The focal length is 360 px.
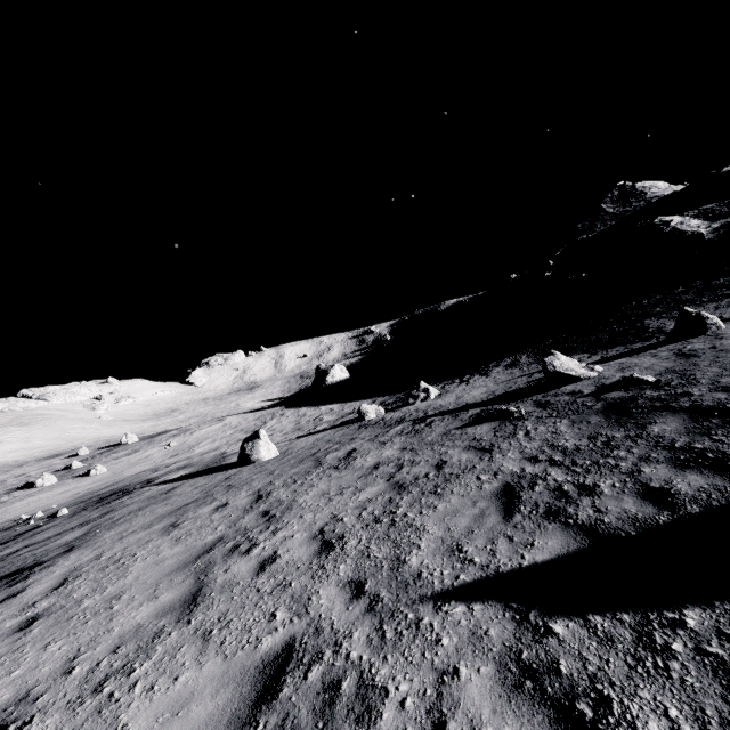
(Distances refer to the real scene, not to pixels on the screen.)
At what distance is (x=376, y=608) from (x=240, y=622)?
186cm

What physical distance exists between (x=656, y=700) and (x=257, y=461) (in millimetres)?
13716

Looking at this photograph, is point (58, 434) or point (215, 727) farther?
point (58, 434)

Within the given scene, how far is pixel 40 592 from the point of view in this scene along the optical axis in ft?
23.6

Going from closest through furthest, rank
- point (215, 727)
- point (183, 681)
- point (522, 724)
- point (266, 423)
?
point (522, 724)
point (215, 727)
point (183, 681)
point (266, 423)

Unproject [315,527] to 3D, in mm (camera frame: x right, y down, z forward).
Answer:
(-934, 3060, 6871)

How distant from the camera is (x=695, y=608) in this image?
317 centimetres

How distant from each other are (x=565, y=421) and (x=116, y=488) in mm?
20095

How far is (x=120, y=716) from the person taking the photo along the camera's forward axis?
3.79 m

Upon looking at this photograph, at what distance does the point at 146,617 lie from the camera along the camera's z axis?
5.45 meters

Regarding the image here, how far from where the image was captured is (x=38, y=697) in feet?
14.3

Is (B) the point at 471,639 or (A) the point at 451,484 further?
(A) the point at 451,484

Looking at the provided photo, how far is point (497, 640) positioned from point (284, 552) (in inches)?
153

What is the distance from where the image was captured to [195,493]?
12109mm

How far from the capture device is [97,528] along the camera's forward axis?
1092 cm

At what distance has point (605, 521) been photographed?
4641mm

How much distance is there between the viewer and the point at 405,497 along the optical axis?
7.06 m

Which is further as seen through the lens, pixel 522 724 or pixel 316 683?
pixel 316 683

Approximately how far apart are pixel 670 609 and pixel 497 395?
1122cm

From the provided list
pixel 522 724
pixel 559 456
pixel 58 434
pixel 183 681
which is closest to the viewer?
pixel 522 724

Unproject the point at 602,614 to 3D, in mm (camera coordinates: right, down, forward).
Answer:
(2212, 2318, 3395)

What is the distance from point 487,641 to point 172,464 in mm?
23461

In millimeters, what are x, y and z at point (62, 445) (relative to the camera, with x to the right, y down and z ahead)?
(-49444, 13129, 59594)
